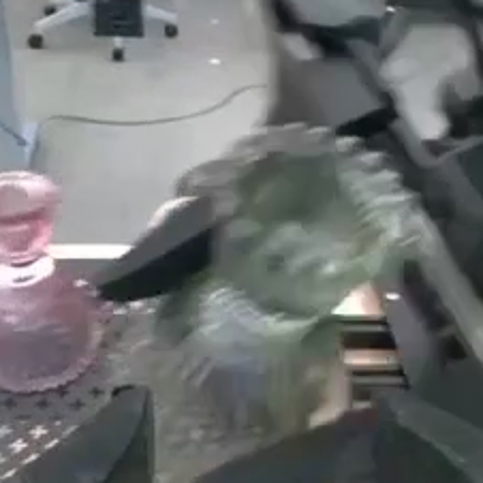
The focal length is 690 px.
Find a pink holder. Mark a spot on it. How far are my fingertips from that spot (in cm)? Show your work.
Where the fingertips would meet: at (268, 425), depth ≈ 11.0 cm
Pink holder: at (24, 308), depth ≈ 32.1 cm
Ahead = object depth − fingertip depth = 32.1 − 11.0 = 21.1 cm
Right of the fingertips ≈ -9.3 cm
Down from the fingertips ≈ -1.7 cm
Distance = √(ahead² + right² + down²) = √(21.1² + (-9.3)² + (-1.7)²) = 23.1 cm
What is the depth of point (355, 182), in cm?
14.5
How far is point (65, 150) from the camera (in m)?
2.455
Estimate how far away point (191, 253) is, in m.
0.176
